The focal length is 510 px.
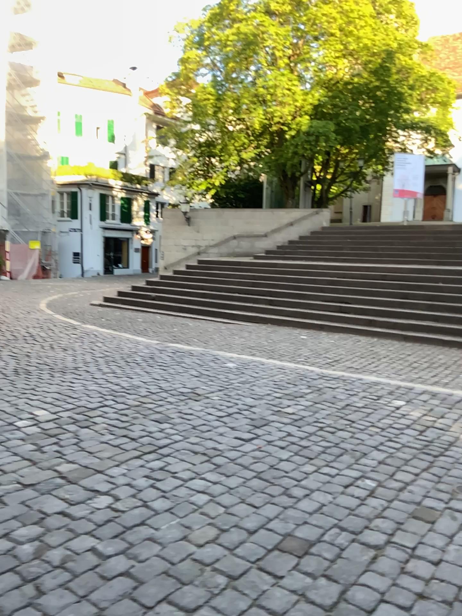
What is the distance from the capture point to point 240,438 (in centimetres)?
376

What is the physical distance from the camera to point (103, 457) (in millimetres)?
3279

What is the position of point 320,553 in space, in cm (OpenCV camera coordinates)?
(39, 111, 225)

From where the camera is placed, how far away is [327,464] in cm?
331

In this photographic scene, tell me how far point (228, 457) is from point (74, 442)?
108 centimetres

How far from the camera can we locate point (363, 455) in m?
3.51

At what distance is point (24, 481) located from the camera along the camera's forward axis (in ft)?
9.47

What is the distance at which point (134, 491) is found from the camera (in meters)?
2.81

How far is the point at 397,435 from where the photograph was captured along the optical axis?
3.97m

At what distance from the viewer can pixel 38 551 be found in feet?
7.15

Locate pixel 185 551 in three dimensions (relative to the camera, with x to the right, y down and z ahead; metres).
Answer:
(-0.20, 1.09, 2.23)

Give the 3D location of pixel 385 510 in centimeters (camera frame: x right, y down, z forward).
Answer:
(82, 110, 269)

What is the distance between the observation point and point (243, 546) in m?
2.29

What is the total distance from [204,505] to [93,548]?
0.64 m

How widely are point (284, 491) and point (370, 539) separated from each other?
0.60 metres
